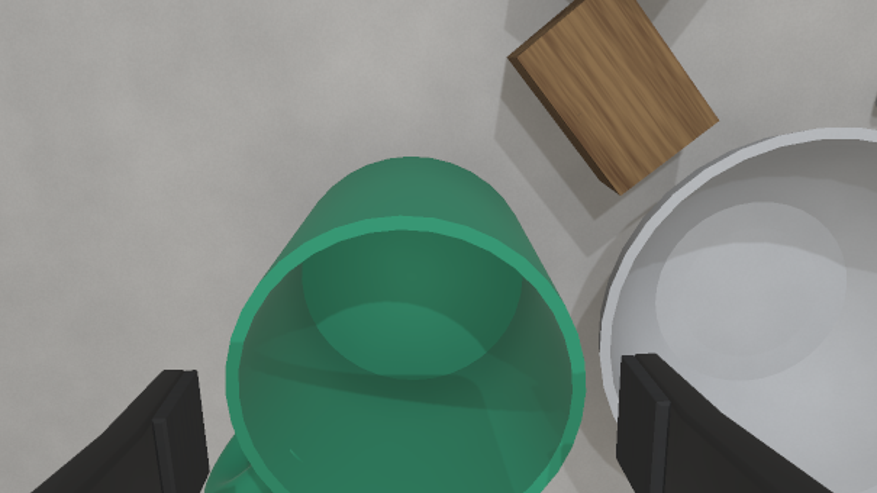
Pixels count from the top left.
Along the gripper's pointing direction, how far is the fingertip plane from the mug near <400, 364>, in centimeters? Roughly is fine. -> About 13 cm
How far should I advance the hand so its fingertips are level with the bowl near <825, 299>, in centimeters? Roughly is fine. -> About 12 cm
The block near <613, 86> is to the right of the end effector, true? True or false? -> True
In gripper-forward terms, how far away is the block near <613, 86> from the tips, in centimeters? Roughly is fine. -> About 10 cm
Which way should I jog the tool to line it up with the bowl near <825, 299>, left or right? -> Right
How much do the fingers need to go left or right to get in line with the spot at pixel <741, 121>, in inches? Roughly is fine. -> Right 4 in
